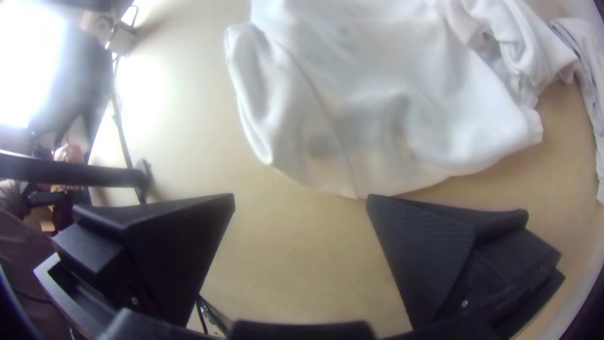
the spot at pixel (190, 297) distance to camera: 6.1 cm.
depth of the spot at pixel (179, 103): 24.0 cm.
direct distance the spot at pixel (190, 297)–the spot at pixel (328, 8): 25.0 cm.
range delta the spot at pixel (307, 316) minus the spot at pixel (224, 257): -3.3 cm.
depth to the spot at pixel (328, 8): 19.1 cm.
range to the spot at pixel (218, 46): 23.4 cm.
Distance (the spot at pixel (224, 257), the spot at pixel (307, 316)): 10.6 cm.
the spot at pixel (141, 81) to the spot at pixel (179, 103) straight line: 14.0 cm.
